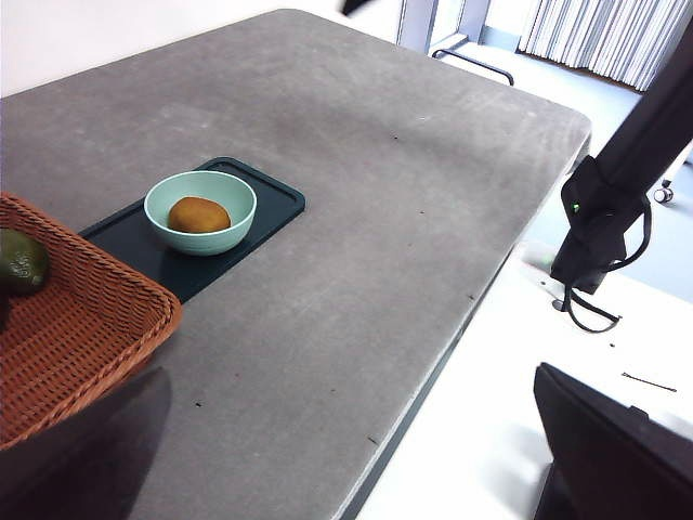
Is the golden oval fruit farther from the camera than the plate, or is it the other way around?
The plate
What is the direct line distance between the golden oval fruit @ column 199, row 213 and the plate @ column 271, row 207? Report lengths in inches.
5 in
